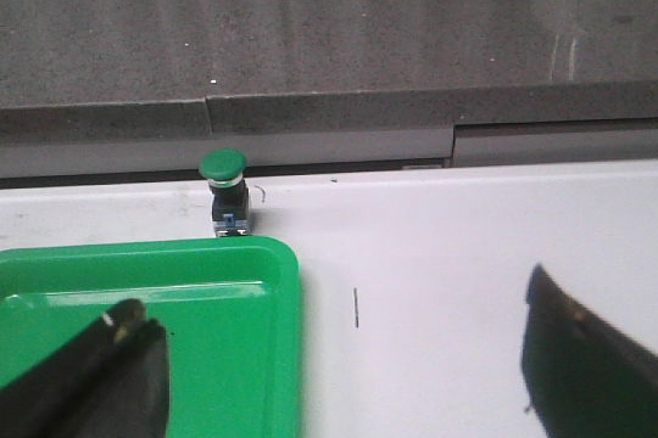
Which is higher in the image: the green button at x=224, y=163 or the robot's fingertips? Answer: The green button at x=224, y=163 is higher in the image.
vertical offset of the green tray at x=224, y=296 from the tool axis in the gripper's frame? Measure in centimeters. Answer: The up/down offset of the green tray at x=224, y=296 from the tool axis, in the gripper's own frame, is 18.5 centimeters down.
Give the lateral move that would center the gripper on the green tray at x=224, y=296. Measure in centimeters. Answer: Around 8.6 centimeters to the left.
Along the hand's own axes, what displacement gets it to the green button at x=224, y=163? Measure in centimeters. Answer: It's 8.9 centimeters to the left, 9.3 centimeters down and 36.1 centimeters forward.
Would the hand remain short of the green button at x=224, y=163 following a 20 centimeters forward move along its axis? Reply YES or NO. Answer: YES
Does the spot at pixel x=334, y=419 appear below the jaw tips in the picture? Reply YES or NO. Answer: YES.
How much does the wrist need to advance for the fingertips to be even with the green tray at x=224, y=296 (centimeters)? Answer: 31.0 centimeters more.
